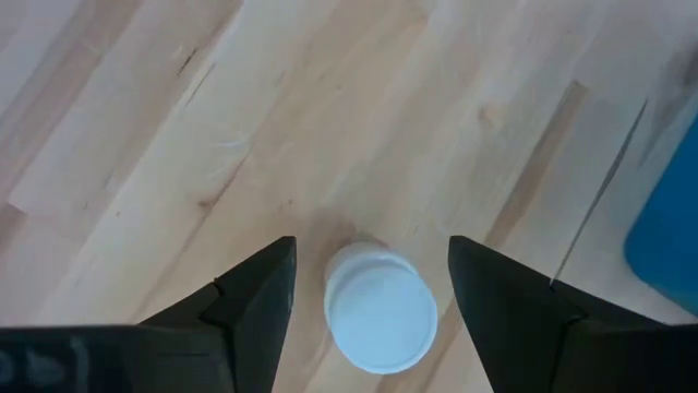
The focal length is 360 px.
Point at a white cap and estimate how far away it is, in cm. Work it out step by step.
Position in the image: (382, 312)
Edges: (331, 330), (424, 283)
Size in pixels = √((424 − 331)² + (330 − 283)²) = 104 px
Actual size ≈ 3.4 cm
Depth = focal length × actual size / size in pixels = 360 × 3.4 / 104 = 11.8 cm
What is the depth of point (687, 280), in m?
0.163
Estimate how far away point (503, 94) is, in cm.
19.7
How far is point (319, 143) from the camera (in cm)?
18.8
